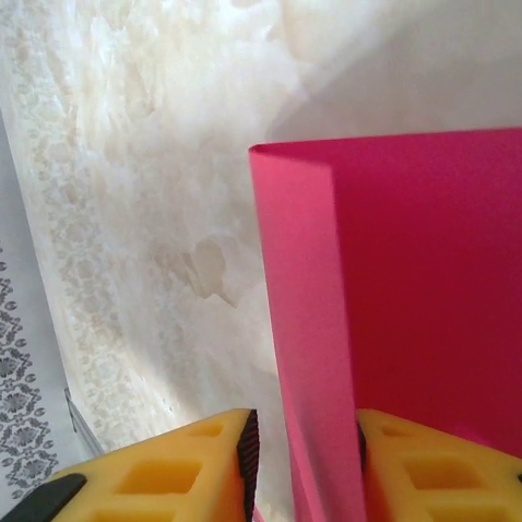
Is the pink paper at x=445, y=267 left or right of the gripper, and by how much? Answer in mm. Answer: right: 28 mm
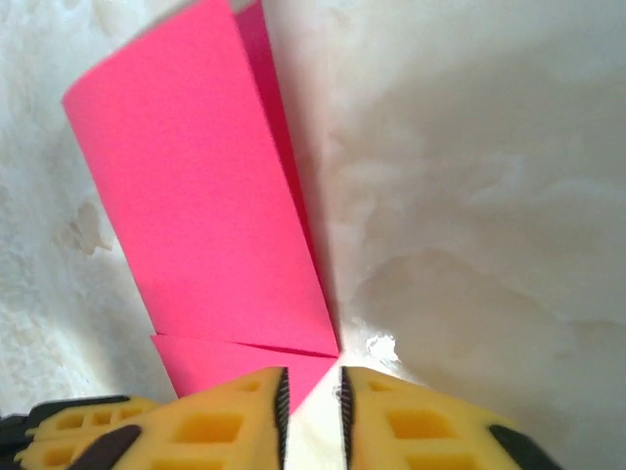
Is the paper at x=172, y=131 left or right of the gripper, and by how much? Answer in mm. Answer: left: 43 mm
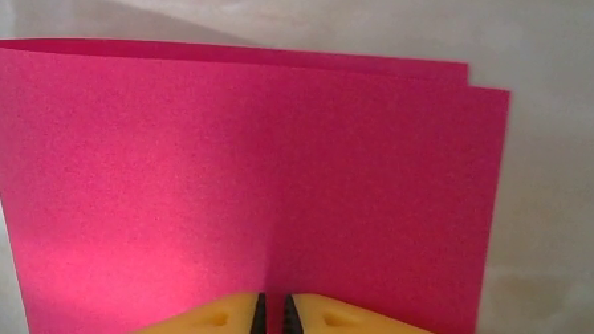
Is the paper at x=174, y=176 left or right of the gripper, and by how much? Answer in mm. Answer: left: 19 mm
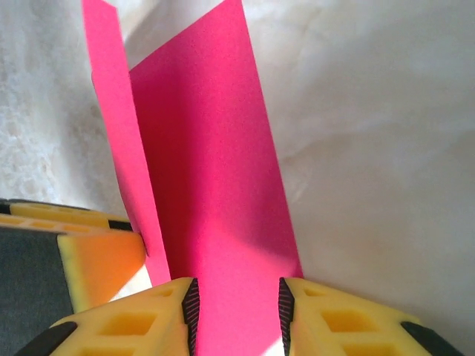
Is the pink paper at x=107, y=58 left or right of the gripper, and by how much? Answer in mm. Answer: left: 59 mm
